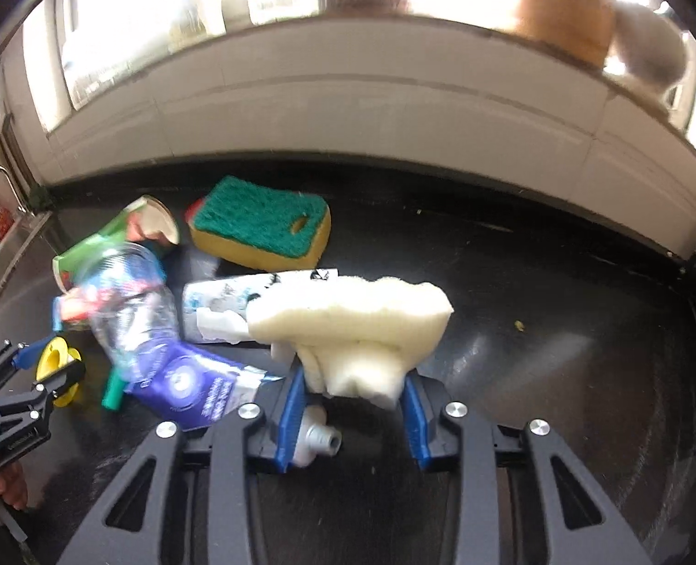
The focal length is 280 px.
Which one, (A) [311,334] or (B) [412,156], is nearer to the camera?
(A) [311,334]

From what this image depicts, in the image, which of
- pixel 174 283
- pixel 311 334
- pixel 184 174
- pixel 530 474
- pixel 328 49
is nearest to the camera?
pixel 530 474

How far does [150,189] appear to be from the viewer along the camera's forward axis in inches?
12.30

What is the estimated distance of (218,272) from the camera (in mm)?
209

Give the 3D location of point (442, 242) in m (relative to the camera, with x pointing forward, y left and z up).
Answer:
(0.221, -0.077, 0.033)

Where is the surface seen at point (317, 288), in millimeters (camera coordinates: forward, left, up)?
(102, 11, -2)

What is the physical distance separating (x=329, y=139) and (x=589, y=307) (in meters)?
0.27

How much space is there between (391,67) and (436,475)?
269mm

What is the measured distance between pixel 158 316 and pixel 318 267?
12.2cm

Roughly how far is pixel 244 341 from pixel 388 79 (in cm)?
21.3

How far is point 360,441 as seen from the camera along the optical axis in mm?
132

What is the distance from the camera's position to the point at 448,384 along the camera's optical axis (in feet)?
0.49

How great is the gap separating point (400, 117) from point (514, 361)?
0.657ft

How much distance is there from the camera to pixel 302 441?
0.11m

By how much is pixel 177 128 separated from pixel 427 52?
273mm

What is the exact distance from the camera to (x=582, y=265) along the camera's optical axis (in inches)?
8.01

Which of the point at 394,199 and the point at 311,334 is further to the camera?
the point at 394,199

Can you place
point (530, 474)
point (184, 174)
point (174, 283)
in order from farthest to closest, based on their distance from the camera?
1. point (184, 174)
2. point (174, 283)
3. point (530, 474)

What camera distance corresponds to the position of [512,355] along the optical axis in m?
0.16

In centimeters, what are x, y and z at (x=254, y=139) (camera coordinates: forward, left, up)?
(24.7, 9.4, 14.3)

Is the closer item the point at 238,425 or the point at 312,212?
the point at 238,425

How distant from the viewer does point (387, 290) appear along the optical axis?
0.10 meters

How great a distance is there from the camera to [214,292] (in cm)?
16.7
